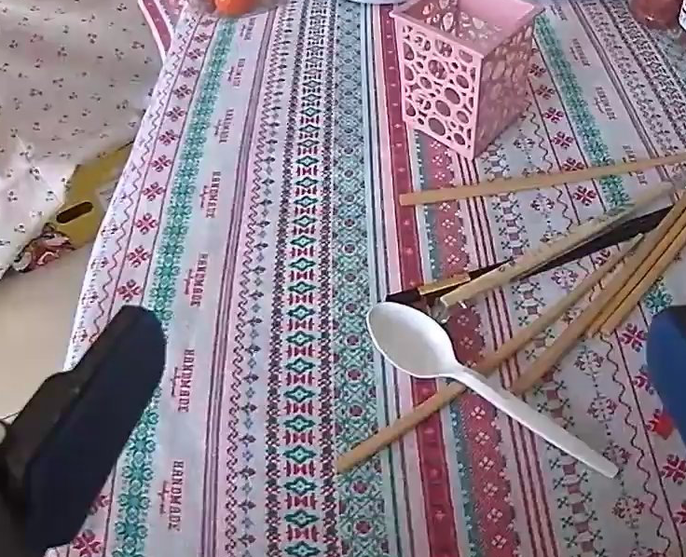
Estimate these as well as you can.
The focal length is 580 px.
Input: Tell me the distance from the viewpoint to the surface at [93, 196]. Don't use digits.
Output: seventy-three centimetres
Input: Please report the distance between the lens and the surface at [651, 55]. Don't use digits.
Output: forty-four centimetres
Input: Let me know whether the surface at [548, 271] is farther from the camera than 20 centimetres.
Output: yes
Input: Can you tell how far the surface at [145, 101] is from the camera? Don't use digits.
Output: seventy-four centimetres
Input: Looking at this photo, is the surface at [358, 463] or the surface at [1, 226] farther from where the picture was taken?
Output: the surface at [1, 226]
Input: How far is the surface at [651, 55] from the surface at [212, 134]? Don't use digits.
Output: thirty-nine centimetres
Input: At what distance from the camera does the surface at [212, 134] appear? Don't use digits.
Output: forty-three centimetres
